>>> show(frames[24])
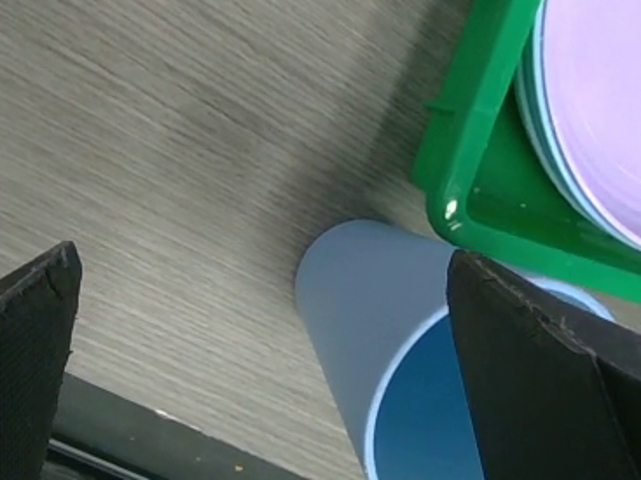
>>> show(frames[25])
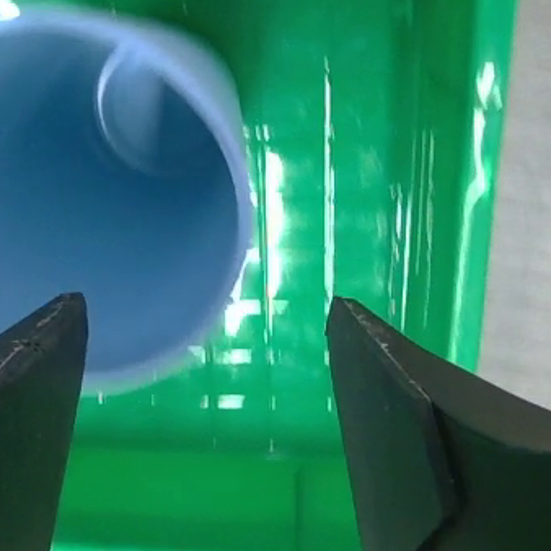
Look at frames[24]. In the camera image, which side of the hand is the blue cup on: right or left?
right
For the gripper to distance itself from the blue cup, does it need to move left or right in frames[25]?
right
